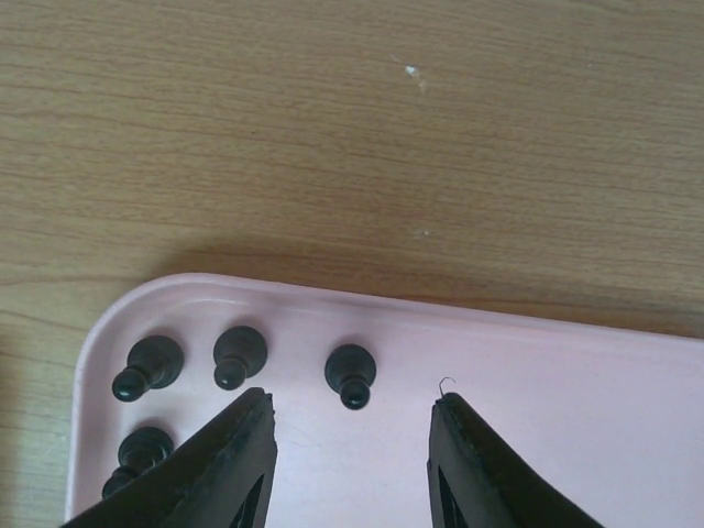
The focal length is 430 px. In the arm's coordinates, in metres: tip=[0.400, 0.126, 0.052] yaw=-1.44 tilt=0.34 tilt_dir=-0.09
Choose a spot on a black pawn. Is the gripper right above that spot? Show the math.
Black pawn: at (352, 375)
Going straight down, the gripper lands at: (352, 385)
Error right in the image: about 0.001 m
Error up in the image: about 0.000 m
Image right, in the arm's axes = (cos(yaw), sin(yaw)) = (cos(-1.44), sin(-1.44)) = (0.130, -0.991)
Image up, in the arm's axes = (-sin(yaw), cos(yaw)) = (0.991, 0.130)
Move = error right * image right + error up * image up = 0.001 * (0.130, -0.991) + 0.000 * (0.991, 0.130) = (0.000, -0.001) m
Goal = tip + move = (0.400, 0.126) + (0.000, -0.001) = (0.400, 0.125) m
Length of the move = sqrt(0.000^2 + (-0.001)^2) = 0.001 m
Lined up (within 0.02 m)? 0.001 < 0.02, so yes
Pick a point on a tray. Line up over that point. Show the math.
Tray: at (572, 419)
Going straight down, the gripper lands at: (352, 385)
Error right in the image: about 0.075 m
Error up in the image: about -0.023 m
Image right, in the arm's axes = (cos(yaw), sin(yaw)) = (cos(-1.44), sin(-1.44)) = (0.130, -0.991)
Image up, in the arm's axes = (-sin(yaw), cos(yaw)) = (0.991, 0.130)
Move = error right * image right + error up * image up = 0.075 * (0.130, -0.991) + (-0.023) * (0.991, 0.130) = (-0.013, -0.077) m
Goal = tip + move = (0.400, 0.126) + (-0.013, -0.077) = (0.387, 0.049) m
Length of the move = sqrt((-0.013)^2 + (-0.077)^2) = 0.078 m
Lined up to begin with (within 0.02 m)? 0.078 >= 0.02, so no
